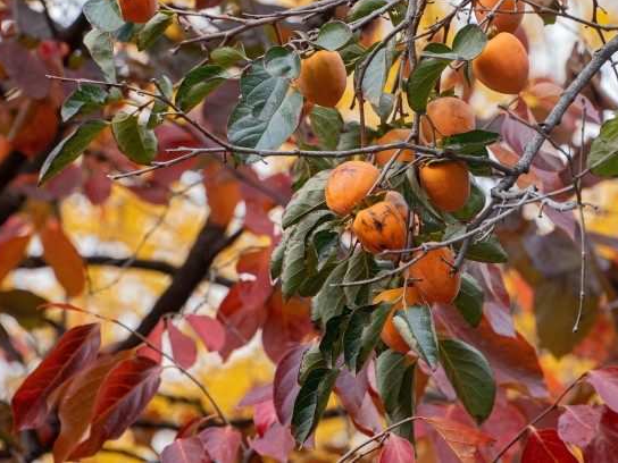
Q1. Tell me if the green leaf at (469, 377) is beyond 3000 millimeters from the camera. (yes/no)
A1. no

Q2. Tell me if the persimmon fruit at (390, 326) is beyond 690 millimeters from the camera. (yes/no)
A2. yes

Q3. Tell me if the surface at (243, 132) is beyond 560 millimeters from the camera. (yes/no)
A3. yes

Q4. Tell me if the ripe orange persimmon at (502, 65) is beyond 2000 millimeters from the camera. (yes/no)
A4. no

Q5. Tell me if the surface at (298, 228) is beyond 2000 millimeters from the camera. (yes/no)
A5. no

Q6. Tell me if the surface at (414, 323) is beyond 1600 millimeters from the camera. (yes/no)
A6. no

